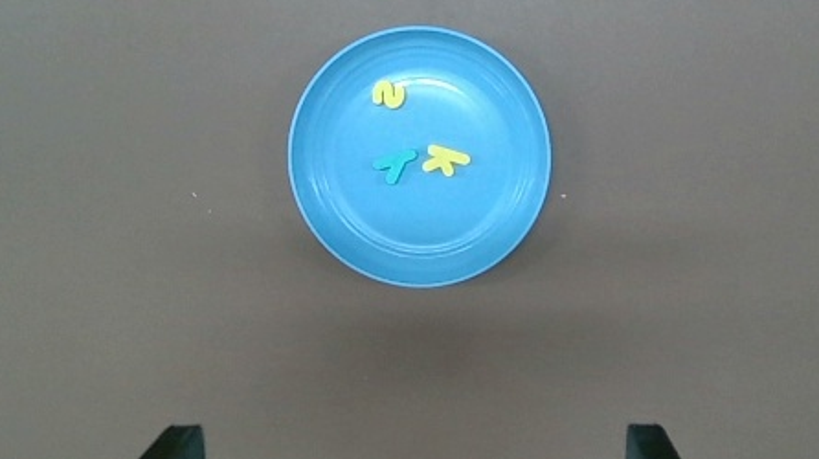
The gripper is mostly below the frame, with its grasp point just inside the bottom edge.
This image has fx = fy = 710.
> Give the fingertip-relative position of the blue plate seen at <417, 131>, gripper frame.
Left 2.5 centimeters, up 5.9 centimeters, forward 39.2 centimeters
